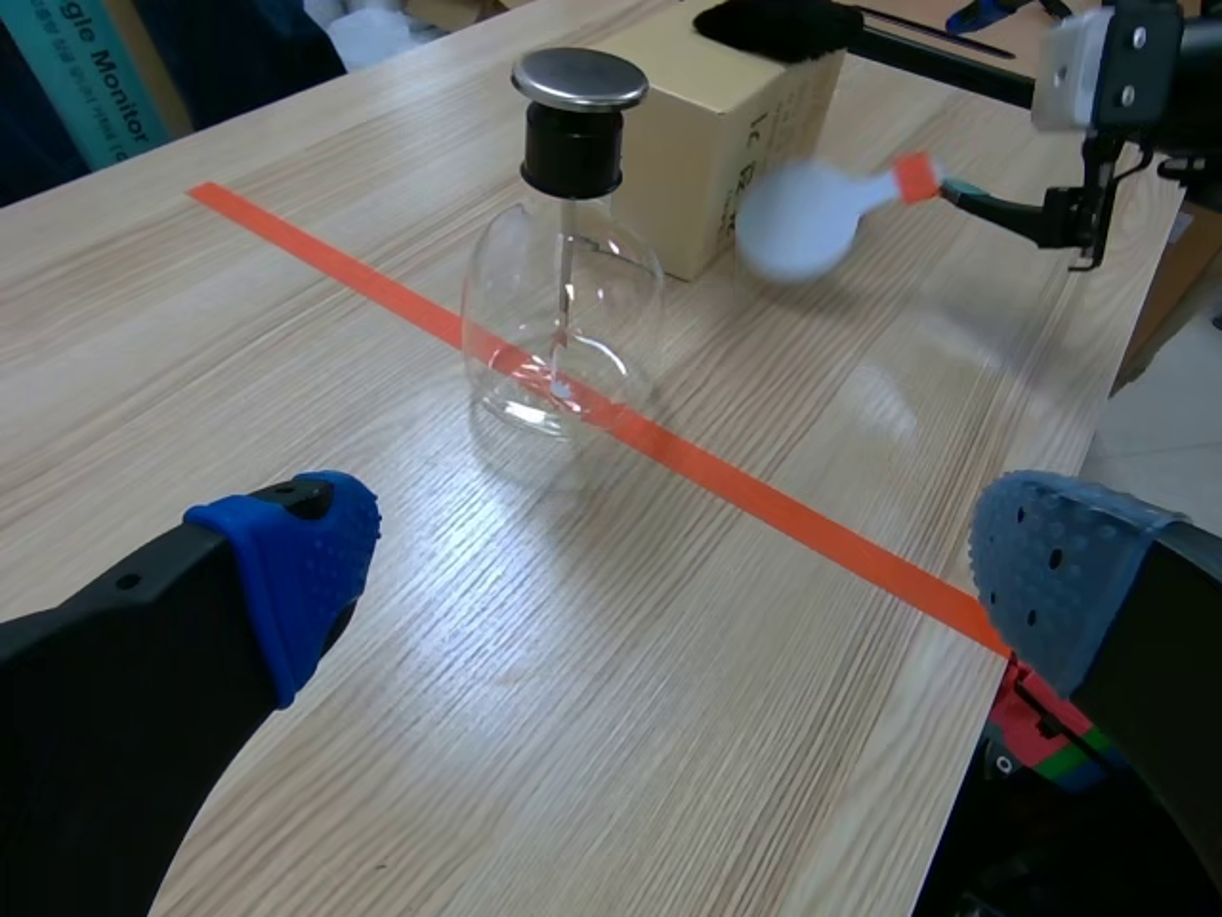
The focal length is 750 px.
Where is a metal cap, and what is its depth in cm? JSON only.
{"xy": [587, 81], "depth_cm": 26.2}
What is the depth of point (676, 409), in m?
0.378
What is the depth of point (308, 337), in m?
0.393
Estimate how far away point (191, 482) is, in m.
0.327
